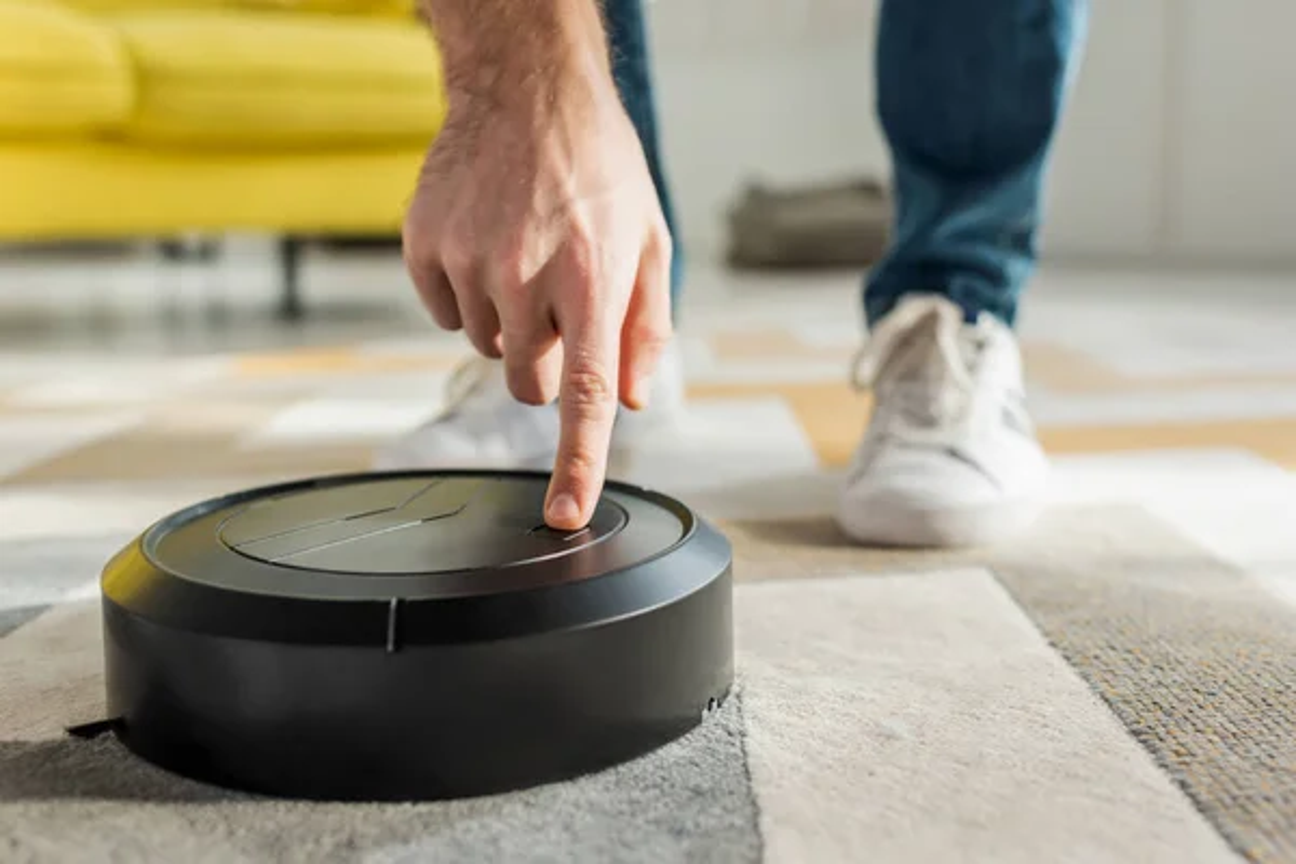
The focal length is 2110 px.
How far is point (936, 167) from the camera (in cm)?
162.0
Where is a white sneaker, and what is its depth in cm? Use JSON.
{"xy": [517, 424], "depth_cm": 162.9}
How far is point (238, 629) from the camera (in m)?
1.010
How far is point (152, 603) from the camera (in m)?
1.044
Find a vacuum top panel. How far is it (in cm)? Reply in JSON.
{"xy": [407, 536], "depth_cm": 110.9}
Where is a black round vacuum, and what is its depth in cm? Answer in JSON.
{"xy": [413, 636], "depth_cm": 99.9}
